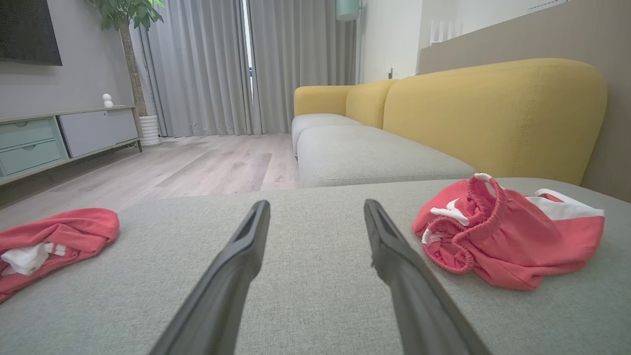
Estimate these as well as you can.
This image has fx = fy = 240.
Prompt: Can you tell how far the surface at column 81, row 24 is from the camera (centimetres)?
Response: Its depth is about 223.7 cm.

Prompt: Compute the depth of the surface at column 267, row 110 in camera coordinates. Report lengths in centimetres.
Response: The camera is 367.9 cm from the surface at column 267, row 110.

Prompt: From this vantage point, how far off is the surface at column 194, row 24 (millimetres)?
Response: The camera is 3218 mm from the surface at column 194, row 24.

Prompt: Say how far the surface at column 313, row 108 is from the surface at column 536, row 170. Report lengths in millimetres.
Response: About 2445 mm apart.

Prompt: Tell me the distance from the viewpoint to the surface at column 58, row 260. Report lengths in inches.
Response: It's 11.2 in away.

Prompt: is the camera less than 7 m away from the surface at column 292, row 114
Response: Yes

